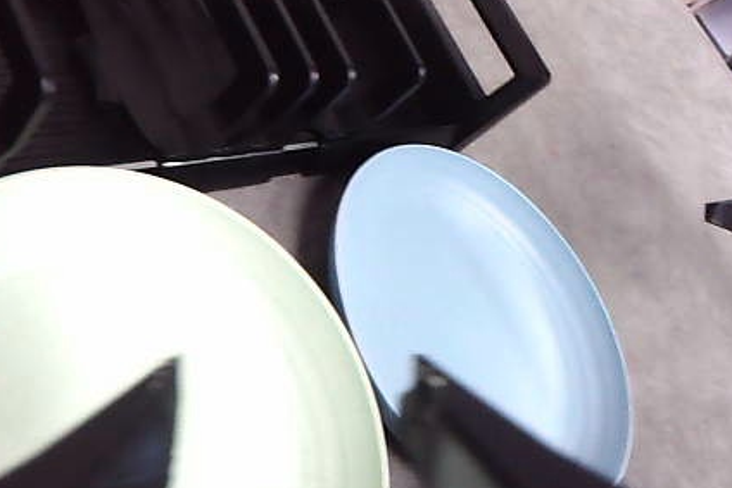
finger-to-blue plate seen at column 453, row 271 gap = 32.1 cm
